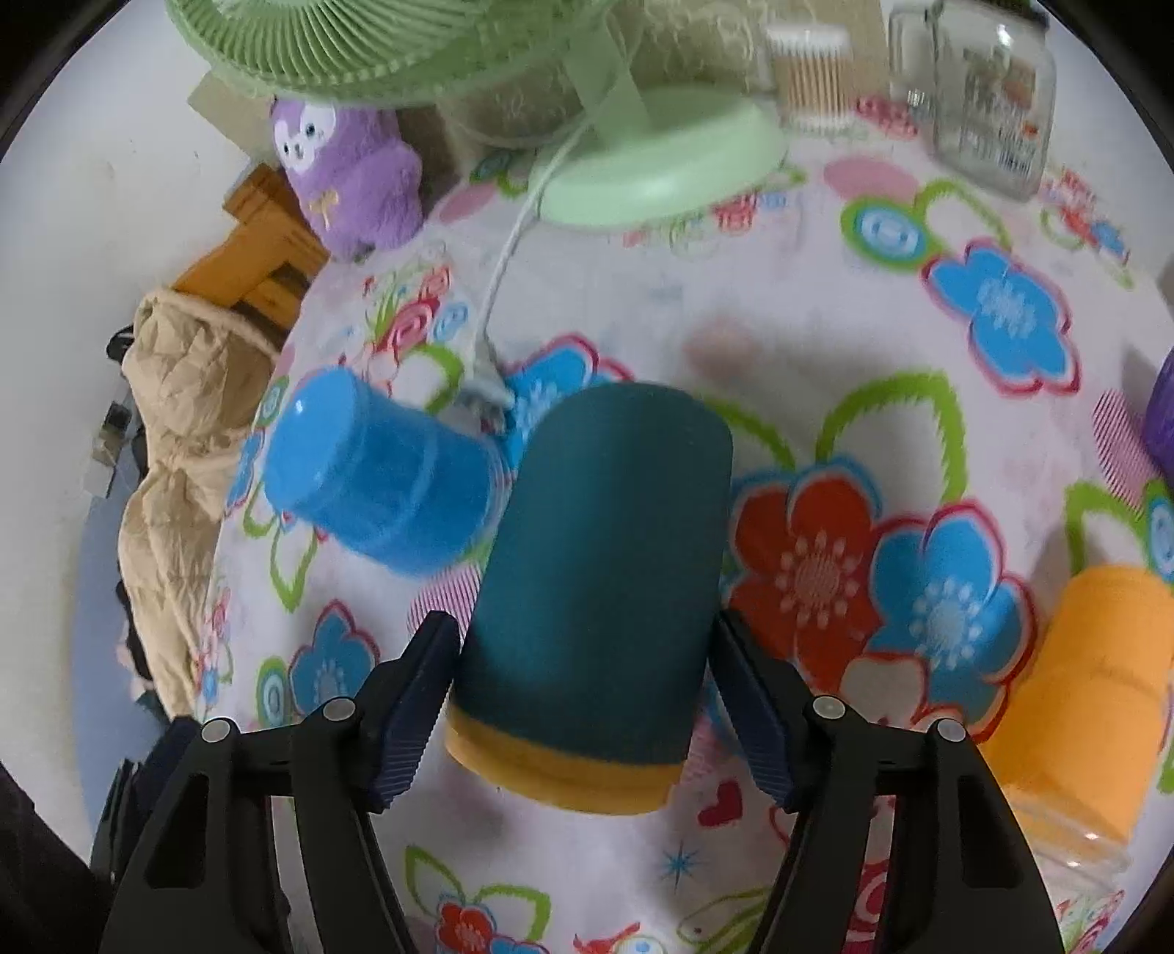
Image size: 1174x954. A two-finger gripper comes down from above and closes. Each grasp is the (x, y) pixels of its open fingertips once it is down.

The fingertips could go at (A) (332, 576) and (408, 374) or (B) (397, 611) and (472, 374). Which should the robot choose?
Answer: A

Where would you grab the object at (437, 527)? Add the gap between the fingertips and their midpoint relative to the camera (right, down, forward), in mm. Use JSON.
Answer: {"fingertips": [[373, 564], [386, 379]], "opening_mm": 77, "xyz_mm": [-75, -15, 153]}

